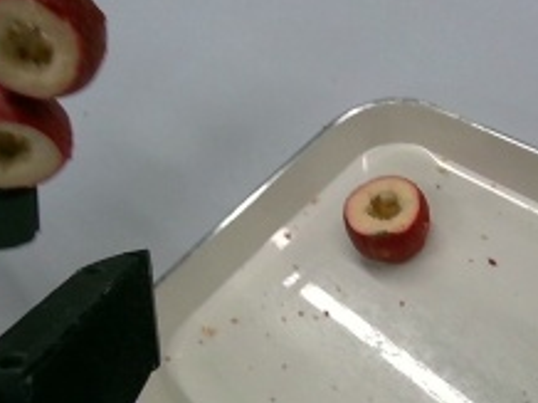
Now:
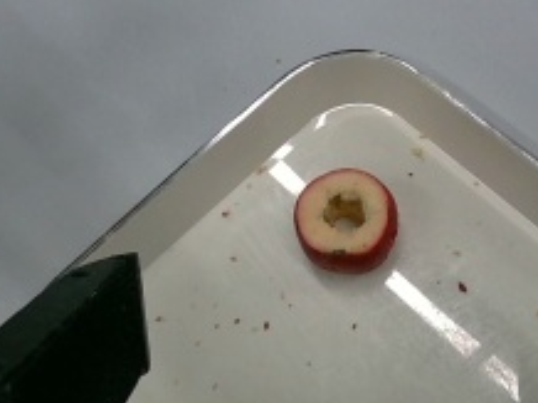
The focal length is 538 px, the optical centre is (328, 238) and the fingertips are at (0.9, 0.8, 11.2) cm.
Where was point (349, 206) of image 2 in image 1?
[387, 207]
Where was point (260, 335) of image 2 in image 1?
[321, 321]
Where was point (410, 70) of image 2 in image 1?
[427, 106]
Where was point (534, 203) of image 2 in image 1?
out of view
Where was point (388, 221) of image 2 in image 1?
[420, 206]
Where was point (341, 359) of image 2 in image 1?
[393, 331]
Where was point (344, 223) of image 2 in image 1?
[384, 218]
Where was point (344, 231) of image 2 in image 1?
[384, 219]
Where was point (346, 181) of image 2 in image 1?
[384, 184]
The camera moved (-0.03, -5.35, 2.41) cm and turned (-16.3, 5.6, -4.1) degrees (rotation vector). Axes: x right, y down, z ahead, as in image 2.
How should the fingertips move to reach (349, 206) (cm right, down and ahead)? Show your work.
Same point in image 1: (387, 207)
Lens distortion: small
Corrected for the turn = (387, 207) rotated by (16.3, -5.6, 4.1) degrees = (344, 50)
Parallax in y = 50 - 206 = -156 px
Pixels from centre = 50 - 238 = -188 px
Depth = (focal length * move down - pixels from centre * move ahead) / parallax = (538 * (-5.35) - (-188) * 2.41) / (-156) = (-2878.3 - (-453.08)) / (-156) = -2425.22 / (-156) = 15.5 cm
Right of the camera = (x - centre x) * depth / focal length = (349 - 328) * 15.5 / 538 = 0.6 cm
Down from the camera = (y - centre y) * depth / focal length = (206 - 238) * 15.5 / 538 = -0.9 cm
Offset = (right, down, depth) - fingertips = (0.6, -0.9, 15.5) - (0.9, 0.8, 11.2) = (-0.3, -1.7, 4.3) cm
Between the fingers? no
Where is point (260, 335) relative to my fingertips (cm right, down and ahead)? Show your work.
Same point in image 1: (321, 321)
Lens distortion: small
Corrected for the turn = (321, 321) rotated by (16.3, -5.6, 4.1) degrees = (268, 164)
Parallax in y = 164 - 335 = -171 px
Pixels from centre = 164 - 238 = -74 px
Depth = (focal length * move down - pixels from centre * move ahead) / parallax = (538 * (-5.35) - (-74) * 2.41) / (-171) = (-2878.3 - (-178.34)) / (-171) = -2699.96 / (-171) = 15.8 cm
Right of the camera = (x - centre x) * depth / focal length = (260 - 328) * 15.8 / 538 = -2.0 cm
Down from the camera = (y - centre y) * depth / focal length = (335 - 238) * 15.8 / 538 = 2.8 cm
Offset = (right, down, depth) - fingertips = (-2.0, 2.8, 15.8) - (0.9, 0.8, 11.2) = (-2.9, 2.0, 4.6) cm
Between the fingers? no
